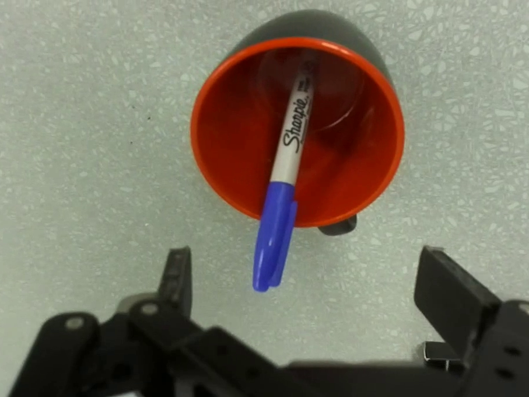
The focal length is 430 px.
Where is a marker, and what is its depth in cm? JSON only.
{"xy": [280, 205], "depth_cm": 19.6}
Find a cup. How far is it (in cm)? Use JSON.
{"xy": [353, 146], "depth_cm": 22.6}
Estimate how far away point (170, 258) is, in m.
0.15
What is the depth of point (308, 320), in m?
0.37
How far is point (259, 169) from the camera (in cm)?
23.0
